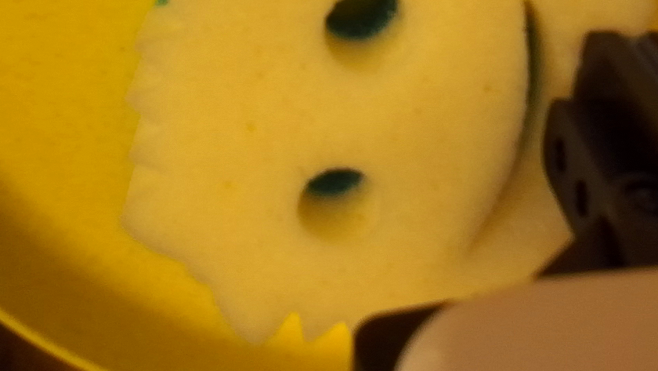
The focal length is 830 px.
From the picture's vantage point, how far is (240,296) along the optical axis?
0.565 feet

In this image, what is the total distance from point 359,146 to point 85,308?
0.267 ft

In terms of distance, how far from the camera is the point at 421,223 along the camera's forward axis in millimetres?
169

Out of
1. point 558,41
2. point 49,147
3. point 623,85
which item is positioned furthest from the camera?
point 49,147

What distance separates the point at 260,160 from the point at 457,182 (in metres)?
0.04

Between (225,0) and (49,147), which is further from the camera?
(49,147)

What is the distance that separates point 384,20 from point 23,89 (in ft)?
0.27

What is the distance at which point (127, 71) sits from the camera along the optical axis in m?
0.18

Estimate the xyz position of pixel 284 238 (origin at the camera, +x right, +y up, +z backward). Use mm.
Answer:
(-9, -10, -168)

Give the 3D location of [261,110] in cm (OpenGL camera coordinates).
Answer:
(-1.3, 1.4, -15.8)

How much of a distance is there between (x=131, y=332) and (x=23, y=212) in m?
0.04

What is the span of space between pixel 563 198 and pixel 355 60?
46 millimetres

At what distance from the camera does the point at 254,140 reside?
16.0cm

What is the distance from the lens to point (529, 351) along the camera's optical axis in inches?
2.93

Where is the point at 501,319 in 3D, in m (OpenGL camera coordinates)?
(0.016, -0.012, -0.078)

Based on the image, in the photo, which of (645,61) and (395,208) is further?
(395,208)

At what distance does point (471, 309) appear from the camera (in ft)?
0.26

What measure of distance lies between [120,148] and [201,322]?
0.05 m

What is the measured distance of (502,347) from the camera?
7.5 cm

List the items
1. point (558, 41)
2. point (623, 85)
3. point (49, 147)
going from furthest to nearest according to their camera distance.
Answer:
1. point (49, 147)
2. point (558, 41)
3. point (623, 85)

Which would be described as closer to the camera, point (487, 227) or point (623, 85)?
point (623, 85)

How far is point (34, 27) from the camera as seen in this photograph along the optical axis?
0.17 metres

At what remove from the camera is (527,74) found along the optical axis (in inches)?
6.49
